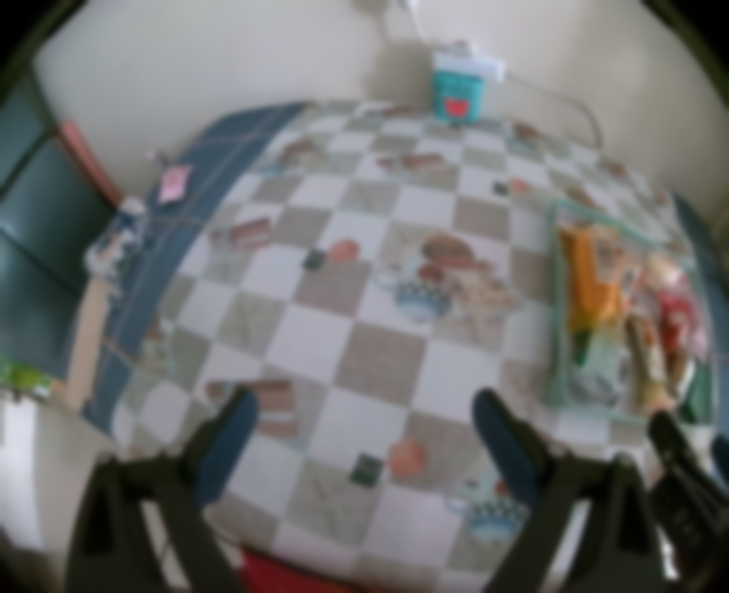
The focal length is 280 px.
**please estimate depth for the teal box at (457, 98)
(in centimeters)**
Seen from the camera, the teal box at (457, 98) lies at a depth of 33.6 cm.

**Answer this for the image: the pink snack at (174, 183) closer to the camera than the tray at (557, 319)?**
No

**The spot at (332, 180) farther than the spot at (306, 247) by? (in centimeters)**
The spot at (332, 180) is more remote from the camera than the spot at (306, 247) by 4.4 cm.

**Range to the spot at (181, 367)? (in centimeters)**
Measured from the camera, the spot at (181, 367) is 25.0 cm away.

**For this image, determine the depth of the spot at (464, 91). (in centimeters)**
From the lens, the spot at (464, 91) is about 31.8 cm away.

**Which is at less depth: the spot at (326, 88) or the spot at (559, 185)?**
Of the two, the spot at (326, 88) and the spot at (559, 185), the one nearest the camera is the spot at (559, 185).

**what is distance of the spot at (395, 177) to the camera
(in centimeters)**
The spot at (395, 177) sits 32.4 cm from the camera.

